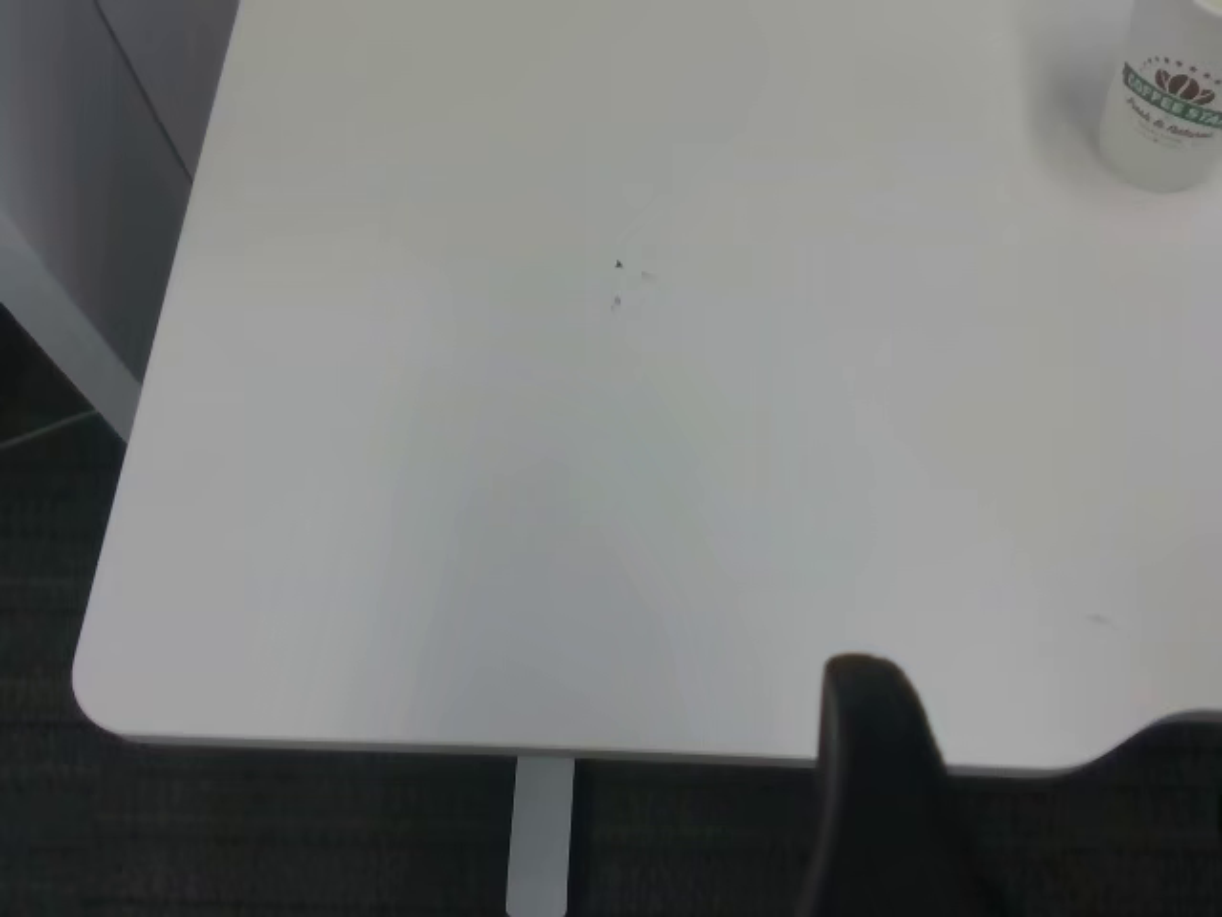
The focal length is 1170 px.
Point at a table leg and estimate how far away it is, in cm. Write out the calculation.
Pixel: (537, 889)
Edges: (513, 836), (568, 839)
Apparent size = sqrt((568 - 513)^2 + (839 - 836)^2) = 55 px
Real size: about 6.1 cm
Distance from the camera = focal length * real size / apparent size = 1170 * 6.1 / 55 = 129.8 cm
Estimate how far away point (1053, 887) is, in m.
1.28
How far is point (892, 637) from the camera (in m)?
0.49
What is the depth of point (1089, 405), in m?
0.53
